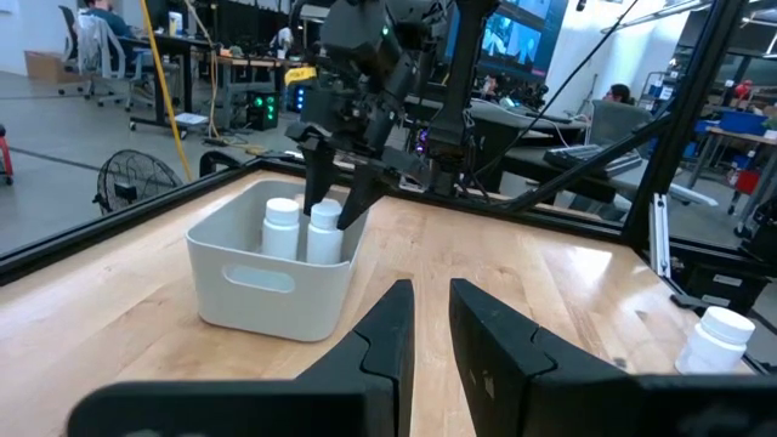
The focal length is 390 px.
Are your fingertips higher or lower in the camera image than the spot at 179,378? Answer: The fingertips are higher in the camera image.
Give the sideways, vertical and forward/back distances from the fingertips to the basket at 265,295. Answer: To get to the basket at 265,295: 4.6 in left, 4.4 in down and 7.4 in forward.
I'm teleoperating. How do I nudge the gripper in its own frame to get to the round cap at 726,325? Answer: The TCP reaches the round cap at 726,325 after a tool-frame translation of 11.8 in right, 6.2 in down and 8.3 in forward.
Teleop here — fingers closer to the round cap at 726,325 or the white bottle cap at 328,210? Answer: The closer one is the white bottle cap.
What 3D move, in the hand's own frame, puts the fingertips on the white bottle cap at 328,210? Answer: The TCP reaches the white bottle cap at 328,210 after a tool-frame translation of 3.2 in left, 3.2 in down and 12.7 in forward.
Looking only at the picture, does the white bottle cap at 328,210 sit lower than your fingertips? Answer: No.
